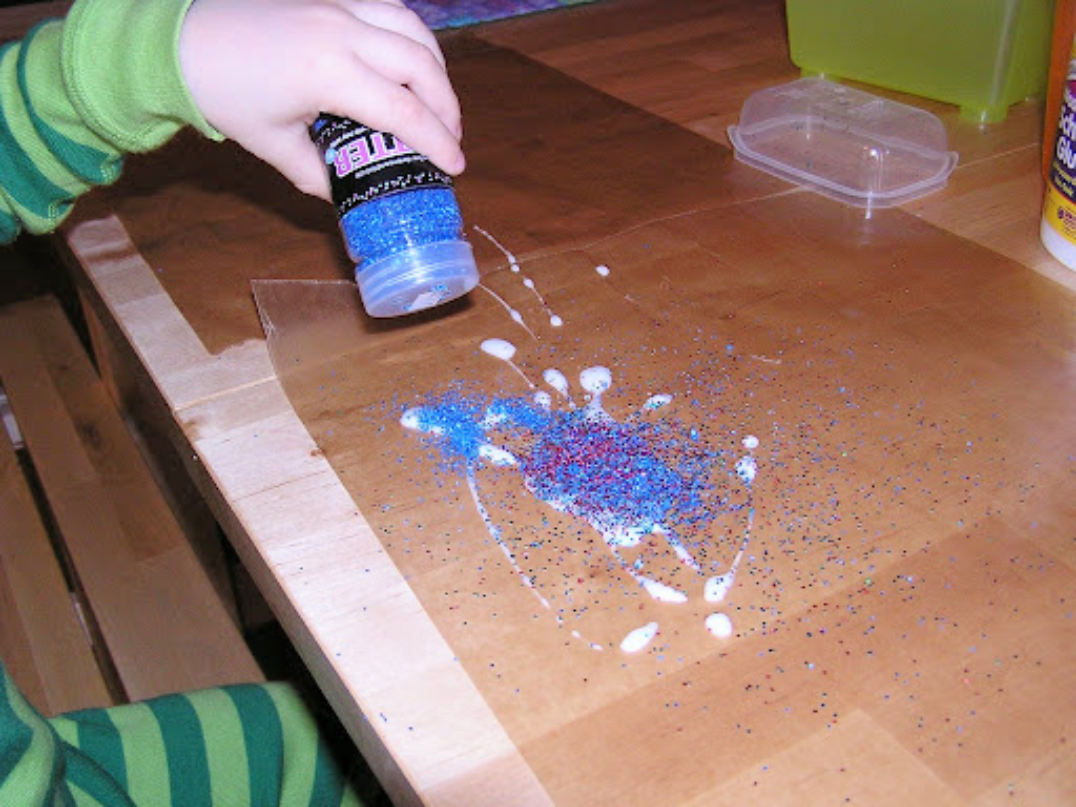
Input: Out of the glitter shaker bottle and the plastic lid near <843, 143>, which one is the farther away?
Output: The plastic lid.
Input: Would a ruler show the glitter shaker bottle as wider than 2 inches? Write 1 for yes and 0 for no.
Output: 0
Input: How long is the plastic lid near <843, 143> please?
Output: 4.2 inches.
